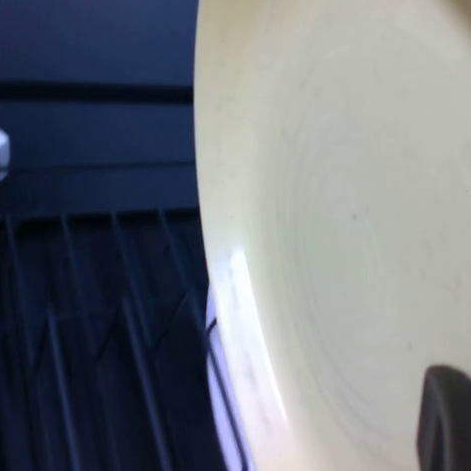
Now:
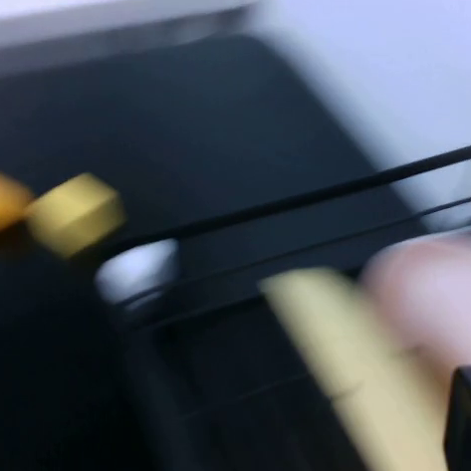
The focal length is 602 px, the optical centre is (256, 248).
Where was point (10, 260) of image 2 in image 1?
out of view
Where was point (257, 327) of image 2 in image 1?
[87, 249]
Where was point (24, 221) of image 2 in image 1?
out of view
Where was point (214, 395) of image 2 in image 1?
[17, 313]
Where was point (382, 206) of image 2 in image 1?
hidden
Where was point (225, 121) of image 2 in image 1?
[101, 34]
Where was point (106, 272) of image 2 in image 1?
out of view
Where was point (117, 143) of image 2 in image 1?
out of view
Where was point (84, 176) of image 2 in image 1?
out of view
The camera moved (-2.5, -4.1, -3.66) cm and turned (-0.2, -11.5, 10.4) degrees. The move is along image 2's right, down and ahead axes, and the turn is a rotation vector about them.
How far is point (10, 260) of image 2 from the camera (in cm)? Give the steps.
Match in image 1: out of view, so can't triangulate
Depth by eye: about 43.4 cm
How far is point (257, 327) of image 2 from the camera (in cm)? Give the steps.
Match in image 1: (87, 249)
Lens distortion: small
Corrected for the turn = (87, 249) rotated by (0.2, 11.5, -10.4) degrees = (214, 266)
Shift in y = 266 - 327 = -61 px
Pixels from centre = 266 - 248 = 18 px
Depth = (focal length * move down - pixels from centre * move ahead) / shift = (602 * (-4.1) - 18 * (-3.66)) / (-61) = (-2468.2 - (-65.88)) / (-61) = -2402.32 / (-61) = 39.4 cm
